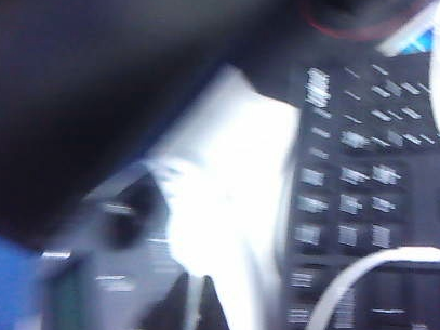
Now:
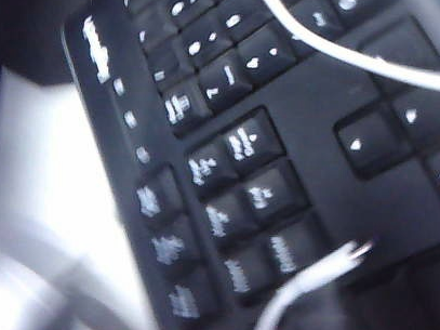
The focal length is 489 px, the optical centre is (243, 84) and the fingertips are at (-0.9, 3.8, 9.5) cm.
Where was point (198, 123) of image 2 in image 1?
[363, 153]
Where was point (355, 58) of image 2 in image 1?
out of view
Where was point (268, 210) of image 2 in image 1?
[387, 214]
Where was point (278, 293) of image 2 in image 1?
[373, 254]
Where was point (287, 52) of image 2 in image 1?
[435, 144]
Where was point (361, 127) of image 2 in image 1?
out of view
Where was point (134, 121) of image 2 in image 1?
[325, 134]
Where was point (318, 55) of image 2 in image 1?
out of view
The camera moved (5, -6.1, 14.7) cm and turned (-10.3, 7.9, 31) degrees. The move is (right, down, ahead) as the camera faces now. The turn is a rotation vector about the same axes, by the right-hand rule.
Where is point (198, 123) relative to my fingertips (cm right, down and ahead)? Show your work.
Same point in image 1: (363, 153)
Lens distortion: small
Without the rotation = (363, 153) rotated by (10.3, -7.9, -31) degrees = (291, 16)
Shift in y = 16 - 123 = -107 px
Pixels from centre = 16 - 84 = -68 px
Depth = (focal length * move down - pixels from centre * move ahead) / shift = (489 * (-6.1) - (-68) * 14.7) / (-107) = (-2982.9 - (-999.6)) / (-107) = -1983.3 / (-107) = 18.5 cm
Right of the camera = (x - centre x) * depth / focal length = (198 - 243) * 18.5 / 489 = -1.7 cm
Down from the camera = (y - centre y) * depth / focal length = (123 - 84) * 18.5 / 489 = 1.5 cm
From the fingertips = (right, down, depth) - fingertips = (-1.7, 1.5, 18.5) - (-0.9, 3.8, 9.5) = (-0.8, -2.3, 9.0) cm
Between the fingers? no
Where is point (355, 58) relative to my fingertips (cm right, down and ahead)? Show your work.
Same point in image 1: out of view, so can't triangulate
Depth ~ 15.2 cm
Right of the camera = (x - centre x) * depth / focal length = (355 - 243) * 15.2 / 489 = 3.5 cm
Down from the camera = (y - centre y) * depth / focal length = (58 - 84) * 15.2 / 489 = -0.8 cm
From the fingertips = (right, down, depth) - fingertips = (3.5, -0.8, 15.2) - (-0.9, 3.8, 9.5) = (4.4, -4.6, 5.7) cm
Between the fingers? no
